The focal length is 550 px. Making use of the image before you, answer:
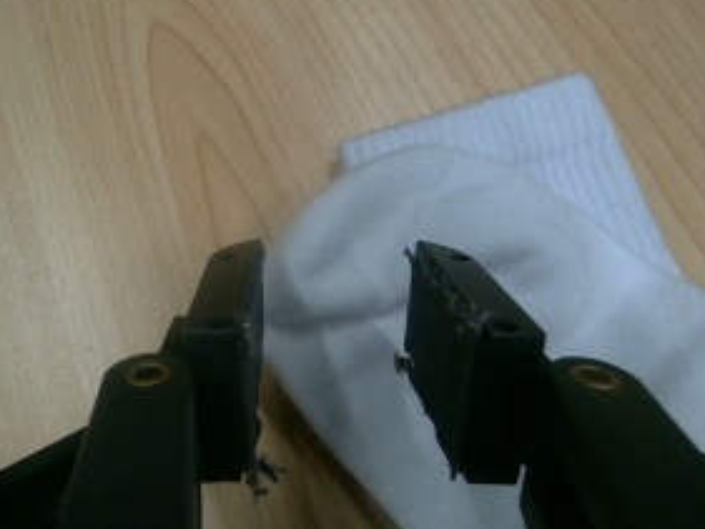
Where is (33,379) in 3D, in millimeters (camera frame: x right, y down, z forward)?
(-72, 26, 115)

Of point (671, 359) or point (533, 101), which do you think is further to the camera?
point (533, 101)

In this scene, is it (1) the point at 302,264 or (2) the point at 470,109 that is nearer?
(1) the point at 302,264

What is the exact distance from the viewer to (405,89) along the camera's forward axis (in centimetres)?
15.5

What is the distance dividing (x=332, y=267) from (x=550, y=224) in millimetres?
47

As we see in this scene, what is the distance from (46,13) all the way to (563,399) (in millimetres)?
162

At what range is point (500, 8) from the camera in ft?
0.56

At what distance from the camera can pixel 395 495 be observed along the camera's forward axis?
0.325 ft

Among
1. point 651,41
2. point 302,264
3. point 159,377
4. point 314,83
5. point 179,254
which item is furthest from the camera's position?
point 651,41

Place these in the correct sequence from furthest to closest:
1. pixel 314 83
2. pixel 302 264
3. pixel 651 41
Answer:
pixel 651 41 > pixel 314 83 > pixel 302 264

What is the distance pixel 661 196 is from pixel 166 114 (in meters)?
0.13

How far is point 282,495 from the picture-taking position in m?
0.12

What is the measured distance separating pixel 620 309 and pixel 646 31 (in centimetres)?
10.1

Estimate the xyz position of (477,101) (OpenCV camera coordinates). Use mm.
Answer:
(34, -45, 155)

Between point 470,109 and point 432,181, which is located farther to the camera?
point 470,109

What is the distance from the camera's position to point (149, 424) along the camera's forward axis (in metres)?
0.06

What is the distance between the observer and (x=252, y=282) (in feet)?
0.28

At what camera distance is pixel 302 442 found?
11.4cm

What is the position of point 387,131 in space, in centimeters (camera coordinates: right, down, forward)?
(0.9, -3.5, 14.6)

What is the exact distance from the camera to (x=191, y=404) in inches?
2.47

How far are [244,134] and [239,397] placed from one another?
0.09 m

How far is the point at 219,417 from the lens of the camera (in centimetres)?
7.1

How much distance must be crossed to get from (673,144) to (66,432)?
6.84 inches
